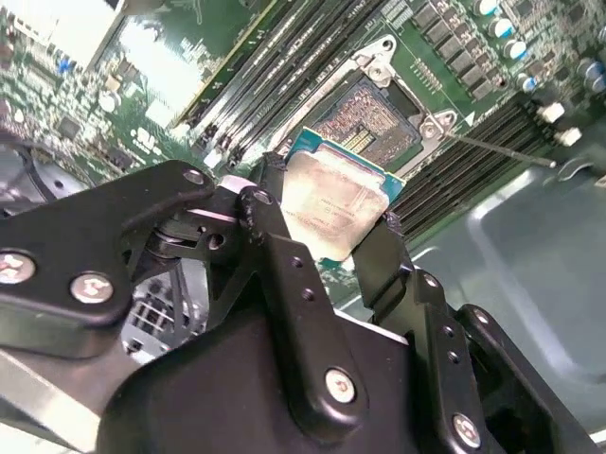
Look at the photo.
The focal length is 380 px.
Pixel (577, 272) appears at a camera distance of 7.1 inches.
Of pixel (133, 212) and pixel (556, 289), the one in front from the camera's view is pixel (133, 212).
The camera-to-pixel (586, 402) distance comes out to 5.7 inches.
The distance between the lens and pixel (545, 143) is 8.6 inches.
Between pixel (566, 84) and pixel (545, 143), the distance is 1.3 inches.
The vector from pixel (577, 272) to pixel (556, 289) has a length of 0.5 inches.
